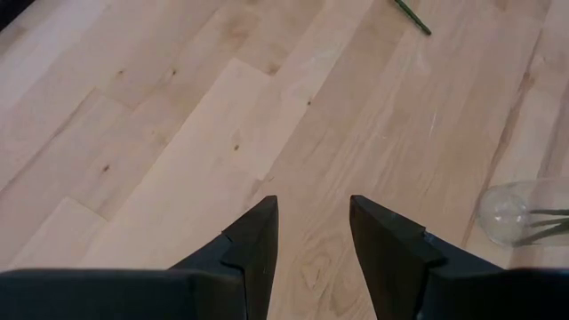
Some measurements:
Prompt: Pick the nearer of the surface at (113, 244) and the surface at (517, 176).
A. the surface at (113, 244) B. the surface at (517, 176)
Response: A

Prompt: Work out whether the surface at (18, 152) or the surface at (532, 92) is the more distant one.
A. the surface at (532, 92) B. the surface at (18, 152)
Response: A

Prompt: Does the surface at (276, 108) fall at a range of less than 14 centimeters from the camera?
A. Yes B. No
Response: B

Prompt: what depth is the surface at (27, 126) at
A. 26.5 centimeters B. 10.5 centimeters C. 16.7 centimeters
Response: A

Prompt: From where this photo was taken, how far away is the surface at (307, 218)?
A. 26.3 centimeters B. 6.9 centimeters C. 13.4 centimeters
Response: A

